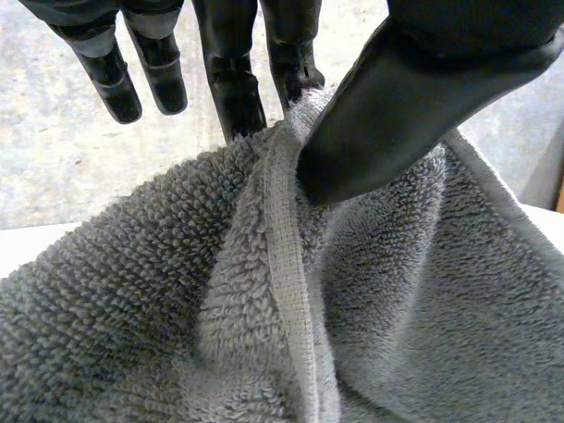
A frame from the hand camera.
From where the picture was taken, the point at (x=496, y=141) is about 103.4 cm away.
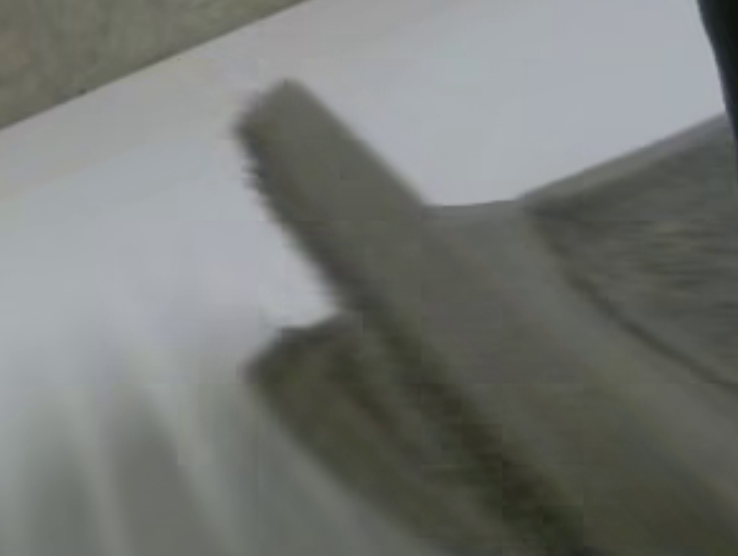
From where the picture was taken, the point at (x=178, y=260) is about 39.8 cm away.
